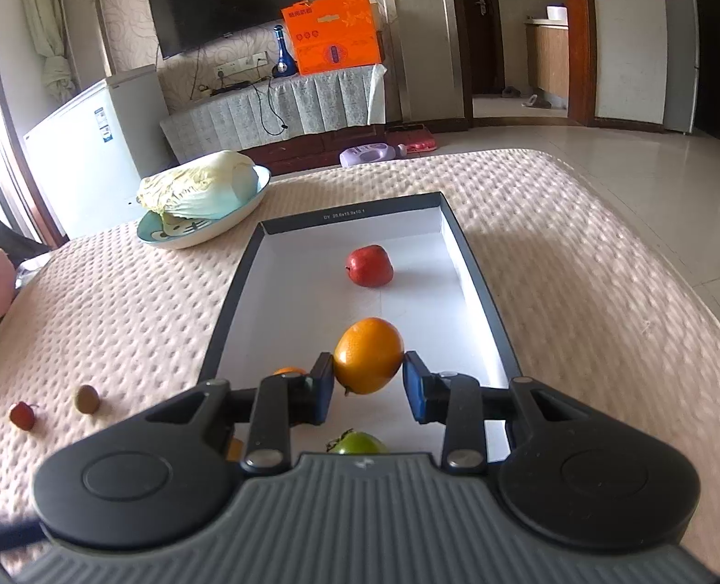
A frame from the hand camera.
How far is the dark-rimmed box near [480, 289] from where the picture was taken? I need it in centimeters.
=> I'd say 20.4 centimeters.
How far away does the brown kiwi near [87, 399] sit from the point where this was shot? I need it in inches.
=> Roughly 8.2 inches from the viewpoint.
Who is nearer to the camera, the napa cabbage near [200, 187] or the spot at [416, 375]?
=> The spot at [416, 375] is in front.
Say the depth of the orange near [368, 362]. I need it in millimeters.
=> About 132 millimeters from the camera.
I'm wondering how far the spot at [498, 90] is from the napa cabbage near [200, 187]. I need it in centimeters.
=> Around 333.9 centimeters.
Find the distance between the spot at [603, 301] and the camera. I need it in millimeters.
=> The camera is 216 millimeters from the spot at [603, 301].
